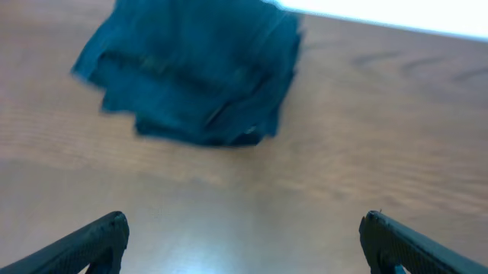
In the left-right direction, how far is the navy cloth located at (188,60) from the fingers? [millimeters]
84 mm to the left

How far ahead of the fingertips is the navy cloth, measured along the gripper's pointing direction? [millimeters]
about 303 mm

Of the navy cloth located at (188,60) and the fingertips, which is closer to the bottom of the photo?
the fingertips

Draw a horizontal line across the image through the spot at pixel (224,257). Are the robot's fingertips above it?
yes

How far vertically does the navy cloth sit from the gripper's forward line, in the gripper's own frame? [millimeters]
14 mm up

